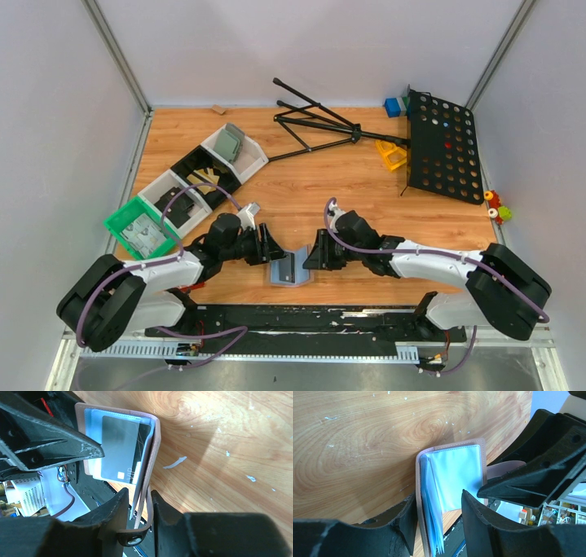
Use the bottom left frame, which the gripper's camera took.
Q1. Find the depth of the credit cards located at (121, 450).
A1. ~17.5 centimetres

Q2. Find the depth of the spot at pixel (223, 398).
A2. ~11.4 centimetres

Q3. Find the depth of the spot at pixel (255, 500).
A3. ~11.9 centimetres

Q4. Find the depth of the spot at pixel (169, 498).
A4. ~18.3 centimetres

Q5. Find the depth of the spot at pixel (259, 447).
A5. ~10.8 centimetres

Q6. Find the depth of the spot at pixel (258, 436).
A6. ~10.7 centimetres

